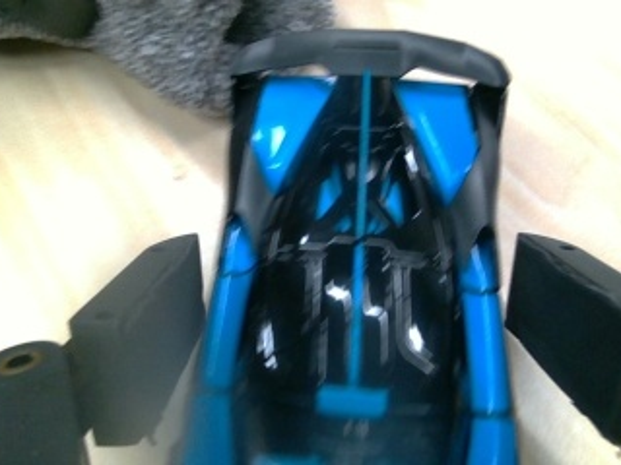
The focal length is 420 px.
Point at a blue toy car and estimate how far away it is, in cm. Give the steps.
Location: (352, 374)
Edges: (224, 248), (493, 248)
Size in the image = 493 - 224 = 269 px
Actual size ≈ 5.0 cm
Depth = focal length × actual size / size in the image = 420 × 5.0 / 269 = 7.8 cm
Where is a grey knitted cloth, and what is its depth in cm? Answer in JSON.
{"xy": [173, 39], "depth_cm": 11.8}
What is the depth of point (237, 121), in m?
0.09
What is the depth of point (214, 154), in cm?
13.4
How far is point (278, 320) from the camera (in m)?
0.07
